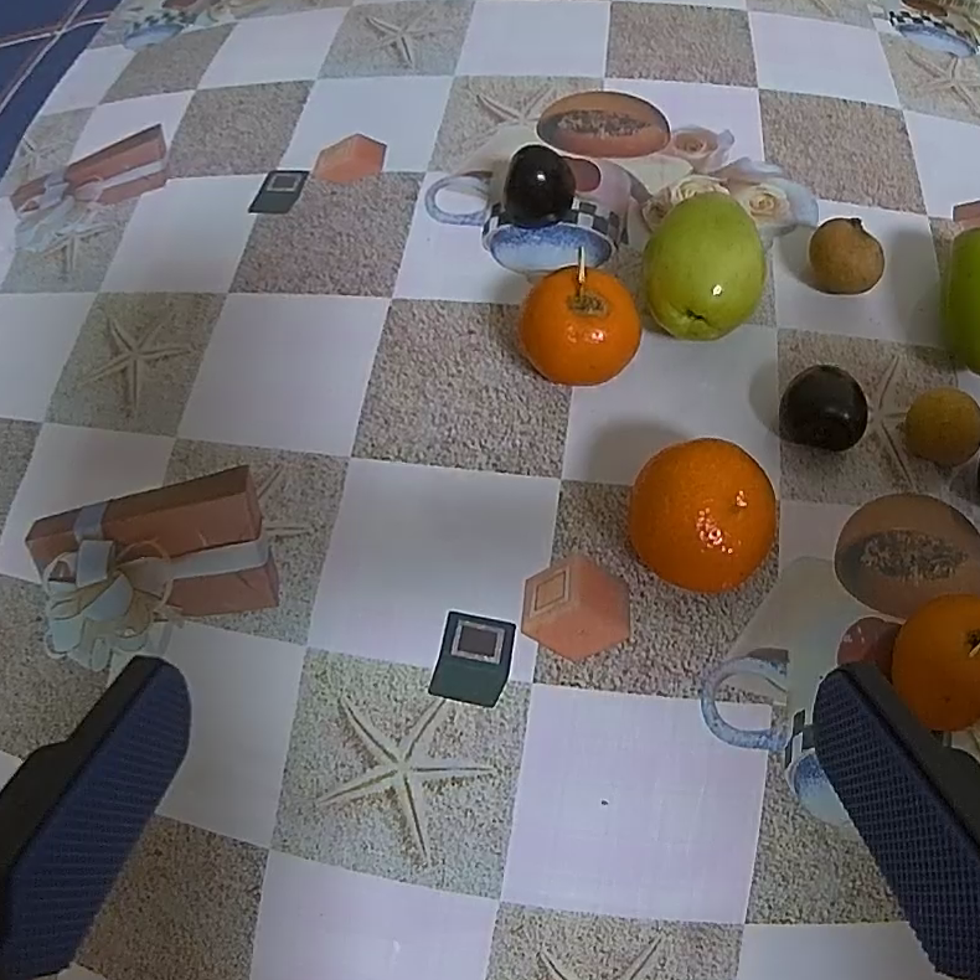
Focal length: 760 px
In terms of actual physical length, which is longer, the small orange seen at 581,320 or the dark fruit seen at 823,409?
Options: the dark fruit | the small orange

the small orange

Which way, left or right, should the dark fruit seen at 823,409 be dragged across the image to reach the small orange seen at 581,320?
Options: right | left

left

